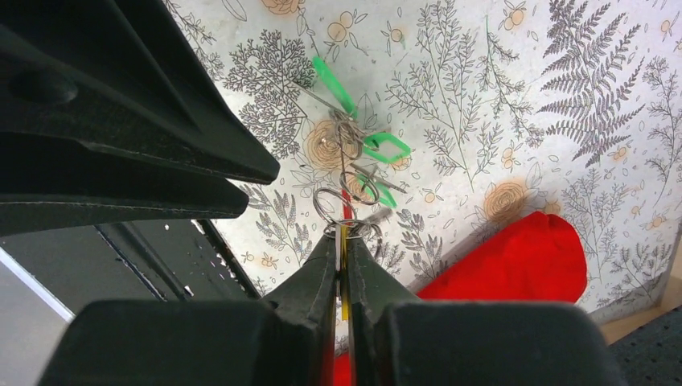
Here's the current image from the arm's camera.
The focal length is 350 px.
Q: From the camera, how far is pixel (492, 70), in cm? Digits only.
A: 26
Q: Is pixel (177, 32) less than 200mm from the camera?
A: Yep
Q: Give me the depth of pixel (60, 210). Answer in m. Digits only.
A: 0.09
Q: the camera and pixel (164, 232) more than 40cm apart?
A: Nope
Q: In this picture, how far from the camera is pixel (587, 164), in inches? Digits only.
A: 13
